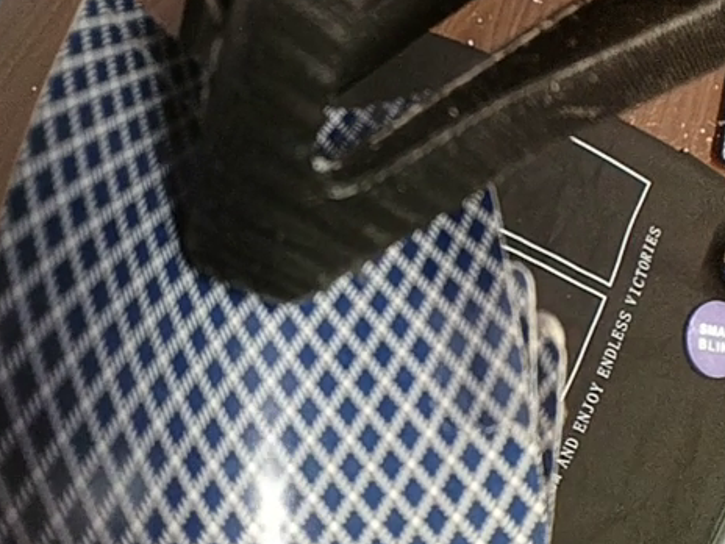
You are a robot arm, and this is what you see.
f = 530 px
Of the spot at (367, 36) and the spot at (574, 257), the one with the larger depth is the spot at (574, 257).
The spot at (655, 282) has a depth from the camera of 11.0in.
A string stretched from the spot at (608, 313) to the spot at (574, 257) would measure 1.5in.
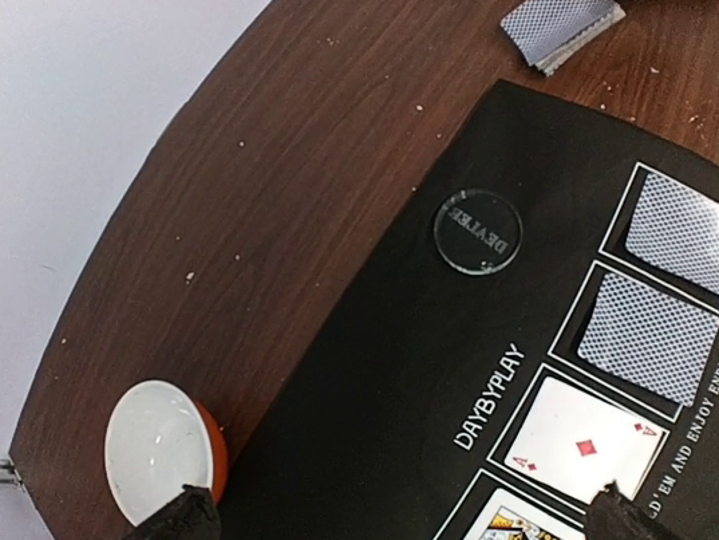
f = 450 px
Of the spot at (384, 119) and the spot at (534, 236), the one with the larger depth is the spot at (384, 119).
The spot at (631, 129) has a depth from the camera of 10.8in.
A string stretched from the spot at (98, 211) to the spot at (458, 152) would measure 15.9in.
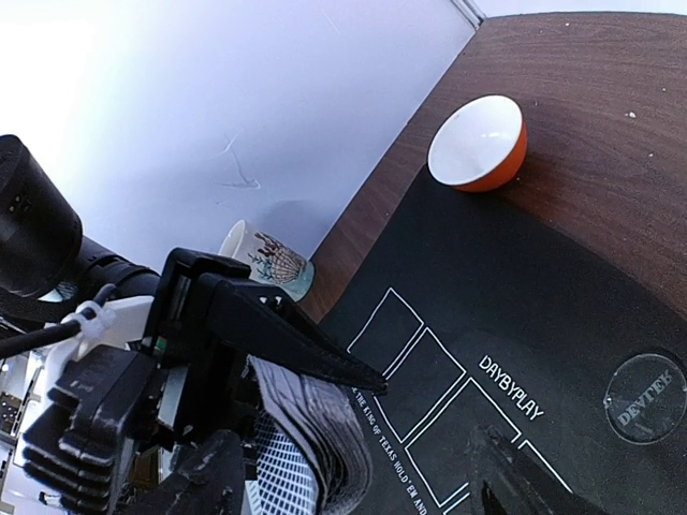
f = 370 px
Of the spot at (125, 163) and the spot at (106, 487), the one with the larger depth is the spot at (125, 163).
The spot at (228, 197) has a depth from the camera of 23.5in.
A string stretched from the spot at (125, 163) to the spot at (178, 202) would measure 4.6in.
